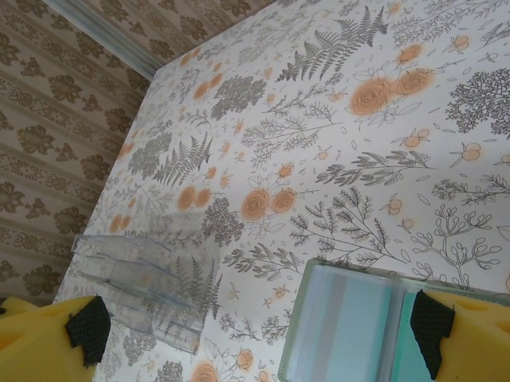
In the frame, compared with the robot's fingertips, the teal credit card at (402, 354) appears lower.
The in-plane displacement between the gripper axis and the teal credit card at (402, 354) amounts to 3.8in to the right and 4.5in down.
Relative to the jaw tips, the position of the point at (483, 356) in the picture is lower.
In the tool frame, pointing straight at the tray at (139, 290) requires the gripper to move down.
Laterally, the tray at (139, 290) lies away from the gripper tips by 6.7in to the left.
